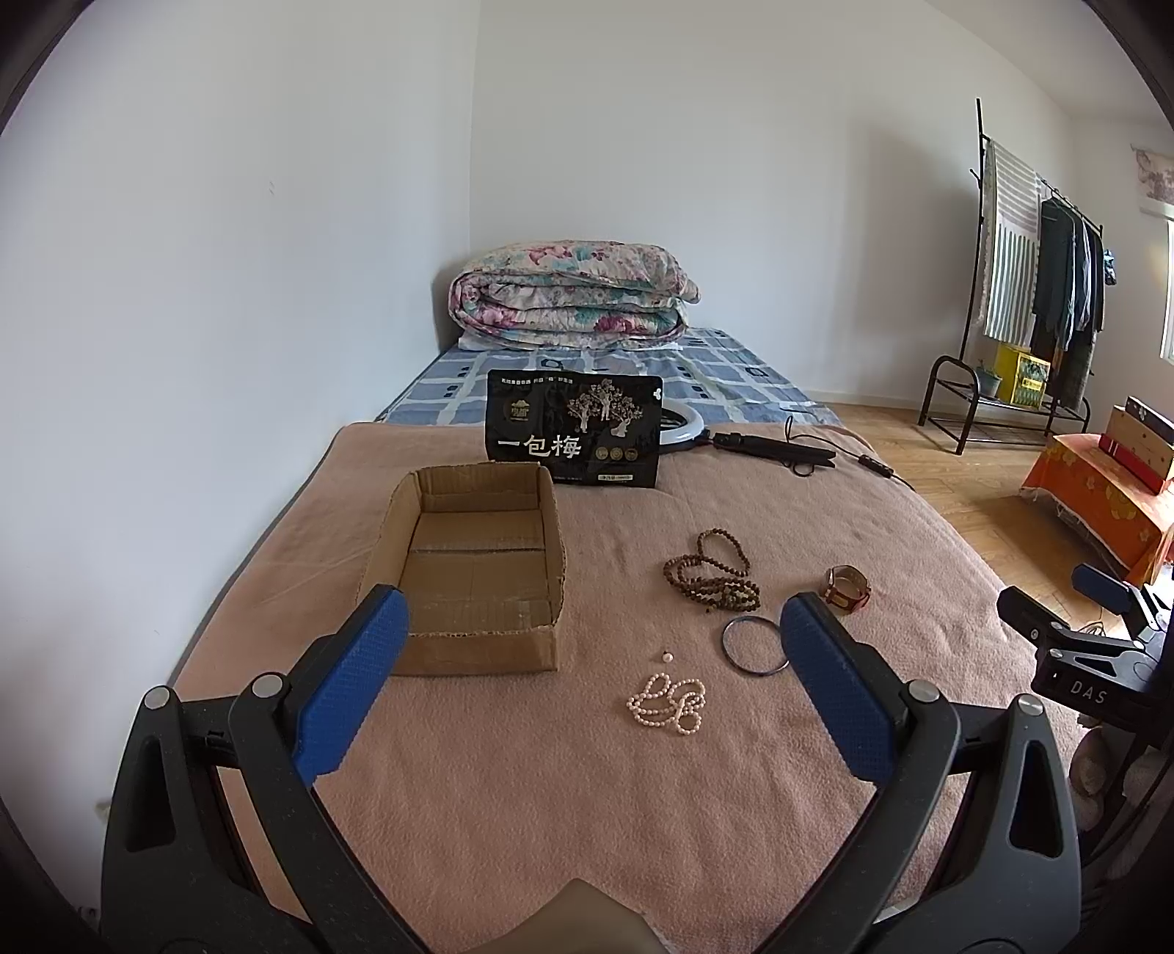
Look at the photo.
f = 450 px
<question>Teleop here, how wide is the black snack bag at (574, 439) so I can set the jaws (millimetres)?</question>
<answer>149 millimetres</answer>
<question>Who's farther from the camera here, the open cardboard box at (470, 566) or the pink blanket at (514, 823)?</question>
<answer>the open cardboard box</answer>
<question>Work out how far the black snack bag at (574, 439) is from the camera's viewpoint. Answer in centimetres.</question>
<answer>60.2 centimetres</answer>
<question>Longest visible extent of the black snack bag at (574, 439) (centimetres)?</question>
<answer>23.6 centimetres</answer>
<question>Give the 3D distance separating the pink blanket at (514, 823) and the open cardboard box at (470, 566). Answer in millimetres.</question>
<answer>273 millimetres</answer>
